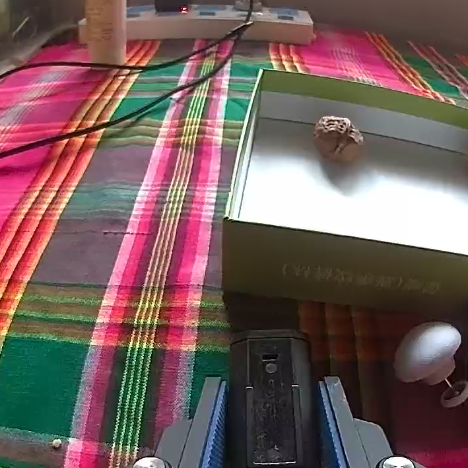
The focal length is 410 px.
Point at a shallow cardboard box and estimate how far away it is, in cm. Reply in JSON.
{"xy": [437, 260], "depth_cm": 13.2}
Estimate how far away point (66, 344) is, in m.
0.134
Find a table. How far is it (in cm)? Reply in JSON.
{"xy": [6, 300], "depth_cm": 14.2}
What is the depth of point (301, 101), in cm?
23.2
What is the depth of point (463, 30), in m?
0.488
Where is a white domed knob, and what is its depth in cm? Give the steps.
Position in the image: (426, 349)
Edges: (427, 381), (428, 322)
Apparent span = √((428 - 427)² + (381 - 322)²) = 59 px
Actual span ≈ 1.9 cm
Distance = focal length × actual span / apparent span = 410 × 1.9 / 59 = 13.2 cm
